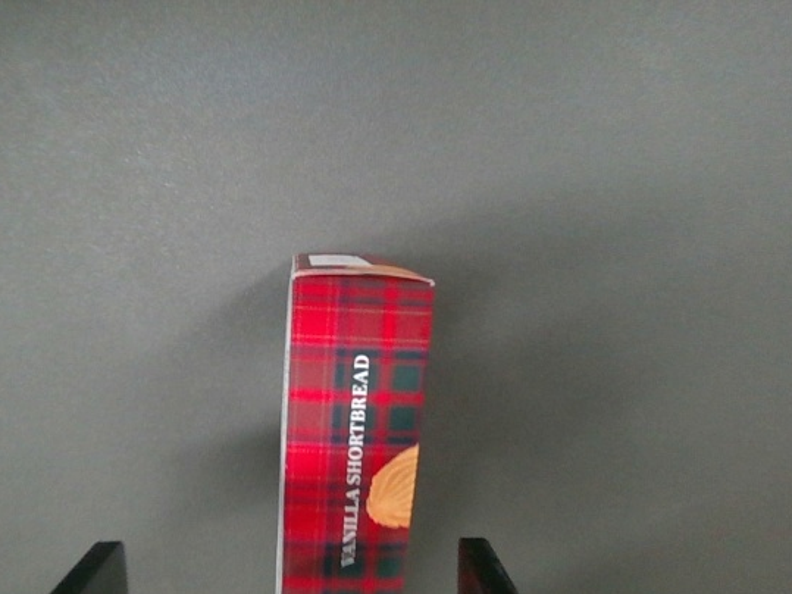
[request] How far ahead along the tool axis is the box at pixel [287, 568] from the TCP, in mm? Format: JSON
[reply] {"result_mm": 13}
